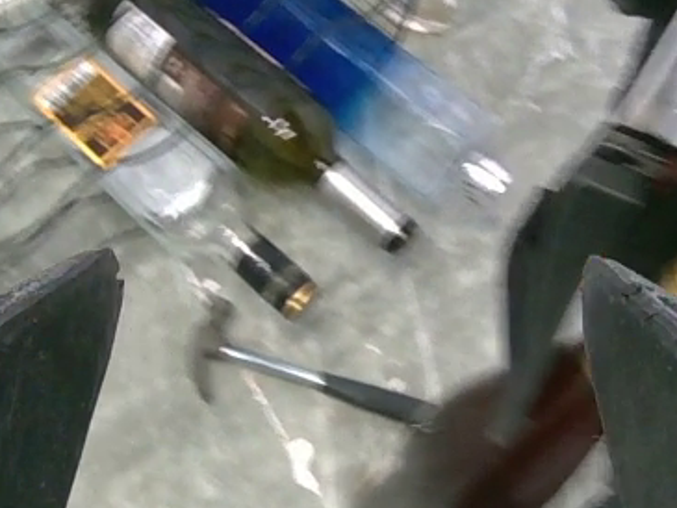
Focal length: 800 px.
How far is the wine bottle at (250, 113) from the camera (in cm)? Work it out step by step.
True span ≈ 6.8 cm
Edges: (221, 148), (285, 73)
Apparent span = √((285 − 221)² + (148 − 73)²) = 99 px
Depth = focal length × true span ÷ apparent span = 800 × 6.8 ÷ 99 = 54.9 cm
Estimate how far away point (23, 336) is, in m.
0.109
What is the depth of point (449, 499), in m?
0.353
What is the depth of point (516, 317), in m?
0.313
